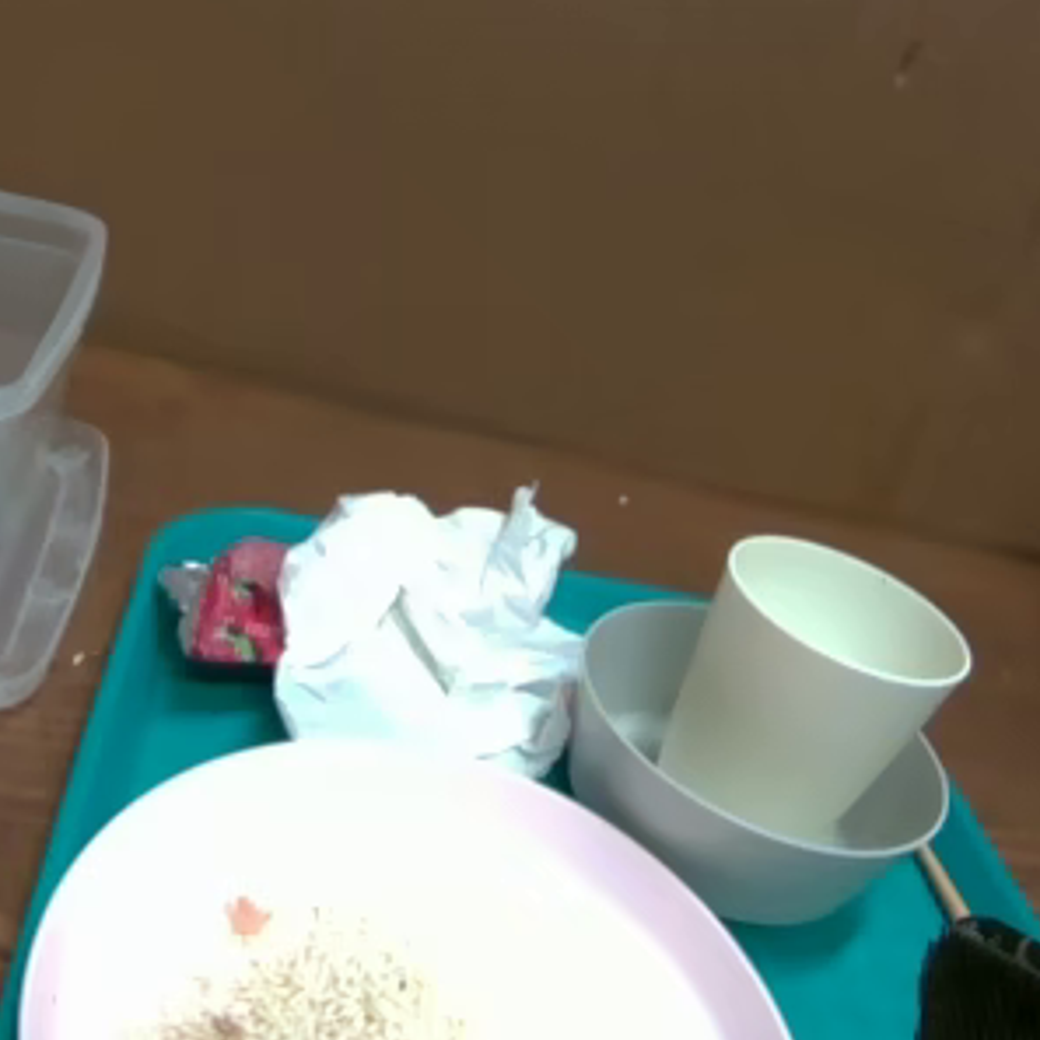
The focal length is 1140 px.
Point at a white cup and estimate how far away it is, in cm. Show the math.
Location: (828, 660)
Edge pixels: (698, 651), (915, 731)
Size in the image = √((915 - 698)² + (731 - 651)²) = 231 px
Actual size ≈ 6.5 cm
Distance = focal length · actual size / size in the image = 1140 · 6.5 / 231 = 32.1 cm
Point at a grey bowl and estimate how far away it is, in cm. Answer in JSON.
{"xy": [768, 877], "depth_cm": 32.8}
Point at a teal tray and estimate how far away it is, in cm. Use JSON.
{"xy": [176, 716], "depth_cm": 36.4}
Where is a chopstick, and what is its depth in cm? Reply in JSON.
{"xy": [936, 877], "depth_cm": 38.3}
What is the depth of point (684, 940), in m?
0.315
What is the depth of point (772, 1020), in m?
0.290
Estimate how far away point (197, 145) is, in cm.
55.0
